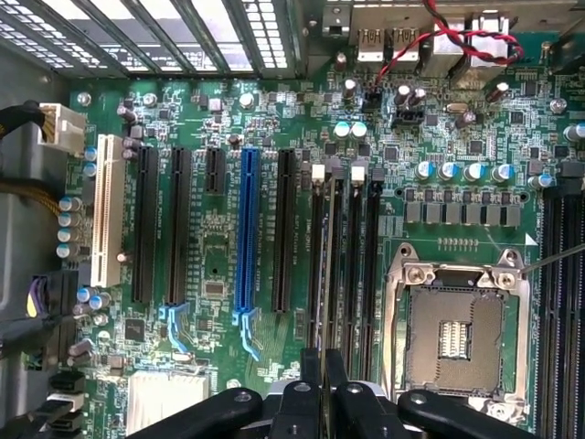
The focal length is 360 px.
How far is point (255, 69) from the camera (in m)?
0.20
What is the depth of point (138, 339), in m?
0.21
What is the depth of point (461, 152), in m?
0.20
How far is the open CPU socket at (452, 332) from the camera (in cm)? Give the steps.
Physical size ≈ 7.6 cm
Edges: (385, 329), (528, 336)
Apparent size = √((528 − 385)² + (336 − 329)²) = 143 px
Depth = focal length × physical size / apparent size = 360 × 7.6 / 143 = 19.1 cm
